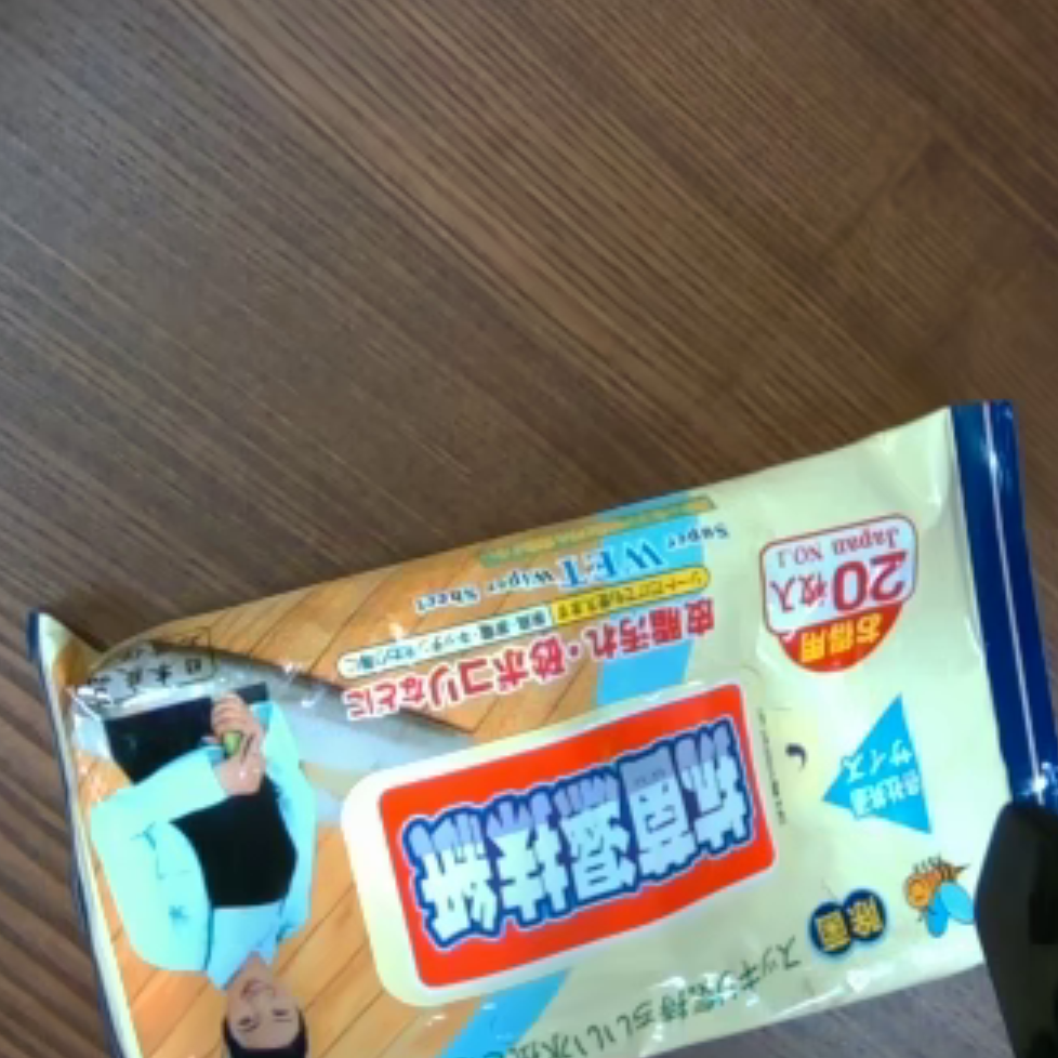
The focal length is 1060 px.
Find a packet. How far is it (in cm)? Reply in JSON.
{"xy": [537, 799], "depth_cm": 21.4}
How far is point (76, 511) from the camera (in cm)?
22.9
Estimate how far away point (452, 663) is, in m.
0.213
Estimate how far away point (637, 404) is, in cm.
24.8
